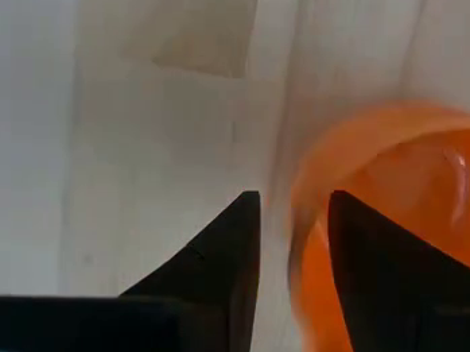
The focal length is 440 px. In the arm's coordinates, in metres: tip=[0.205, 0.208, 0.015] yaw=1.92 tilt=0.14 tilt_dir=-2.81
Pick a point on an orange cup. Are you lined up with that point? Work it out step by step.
Orange cup: at (465, 176)
Where the gripper would land: (286, 184)
Offset right in the picture ≈ 0.053 m
Offset up in the picture ≈ 0.002 m
Picture right, in the arm's axes = (cos(yaw), sin(yaw)) = (cos(1.92), sin(1.92)) = (-0.342, 0.940)
Picture up, in the arm's axes = (-sin(yaw), cos(yaw)) = (-0.940, -0.342)
Move = offset right × picture right + offset up × picture up = 0.053 × (-0.342, 0.940) + 0.002 × (-0.940, -0.342) = (-0.020, 0.049) m
New position = tip + move = (0.205, 0.208) + (-0.020, 0.049) = (0.185, 0.257) m
Length of the move = √((-0.020)² + 0.049²) = 0.053 m
Lined up (within 0.02 m)? 0.053 ≥ 0.02, so no
